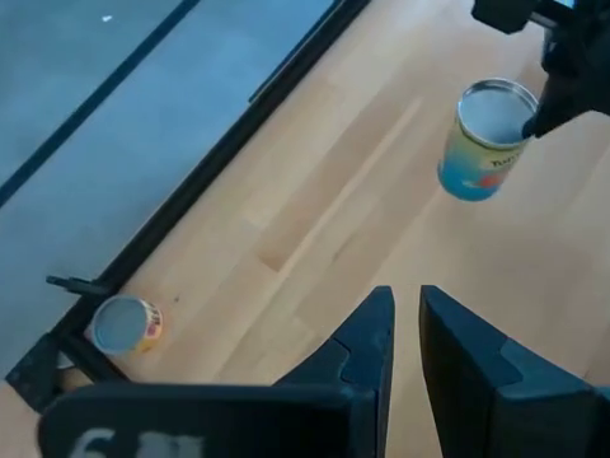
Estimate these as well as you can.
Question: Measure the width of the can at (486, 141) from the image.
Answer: approx. 5.8 cm

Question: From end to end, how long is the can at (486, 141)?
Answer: approx. 11.2 cm

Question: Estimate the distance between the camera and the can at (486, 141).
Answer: approx. 32.1 cm

